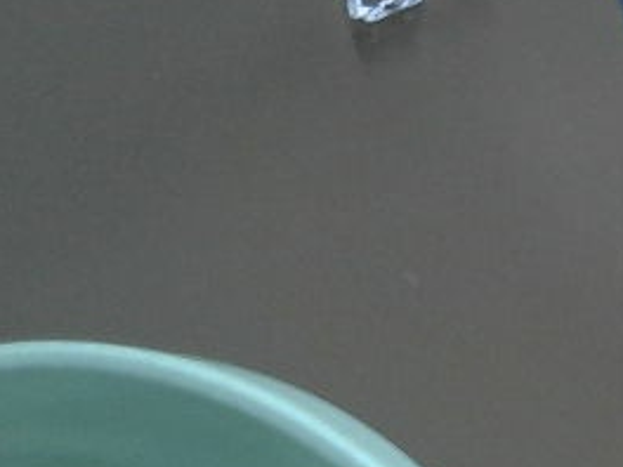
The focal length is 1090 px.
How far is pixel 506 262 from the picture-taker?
32.1 centimetres

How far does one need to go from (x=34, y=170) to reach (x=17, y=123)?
0.051ft

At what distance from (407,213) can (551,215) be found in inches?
1.72

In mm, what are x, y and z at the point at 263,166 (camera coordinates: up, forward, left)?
(21, 341, 14)

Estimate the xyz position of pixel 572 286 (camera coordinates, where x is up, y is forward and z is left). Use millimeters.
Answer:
(-16, 316, -77)

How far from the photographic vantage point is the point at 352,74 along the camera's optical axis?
0.327 m

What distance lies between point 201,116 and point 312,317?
0.231ft

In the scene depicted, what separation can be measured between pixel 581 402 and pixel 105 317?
6.08 inches

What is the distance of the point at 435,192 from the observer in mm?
325

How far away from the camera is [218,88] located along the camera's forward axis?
34.1 centimetres

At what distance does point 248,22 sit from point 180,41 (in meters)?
0.023

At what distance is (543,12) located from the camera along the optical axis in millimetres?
306

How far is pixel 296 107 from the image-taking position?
13.16 inches

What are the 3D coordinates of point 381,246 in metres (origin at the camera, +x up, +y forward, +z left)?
(-0.004, 0.333, -0.021)

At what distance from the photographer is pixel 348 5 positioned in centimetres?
32.4

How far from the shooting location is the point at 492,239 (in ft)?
1.055

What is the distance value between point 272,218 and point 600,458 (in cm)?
12.4

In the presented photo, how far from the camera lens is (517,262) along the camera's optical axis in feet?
1.050
